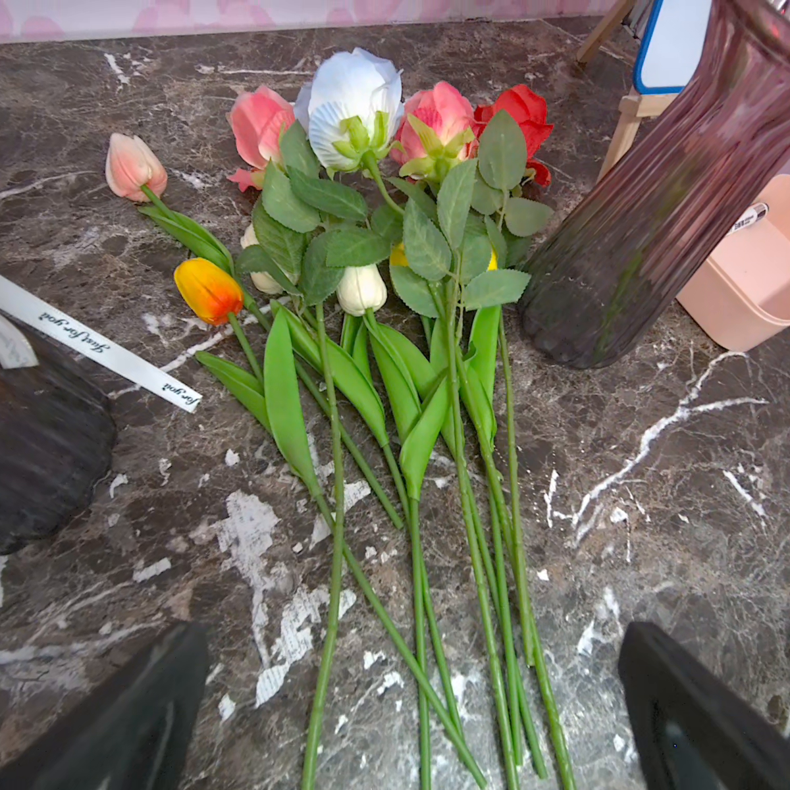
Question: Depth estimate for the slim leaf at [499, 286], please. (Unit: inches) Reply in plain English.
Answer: The range from the camera to the slim leaf at [499, 286] is 12.8 inches.

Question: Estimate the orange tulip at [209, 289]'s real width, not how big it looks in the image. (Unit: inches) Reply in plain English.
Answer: Edge to edge, the orange tulip at [209, 289] spans 1.6 inches.

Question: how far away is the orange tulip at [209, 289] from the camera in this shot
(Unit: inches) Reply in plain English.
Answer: Measured from the camera, the orange tulip at [209, 289] is 11.2 inches away.

